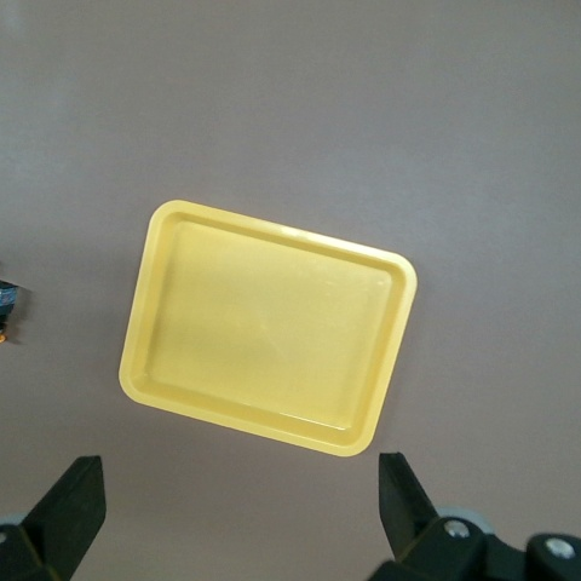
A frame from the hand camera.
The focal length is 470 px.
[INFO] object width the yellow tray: 33.4 centimeters.
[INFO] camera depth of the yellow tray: 60.6 centimeters.
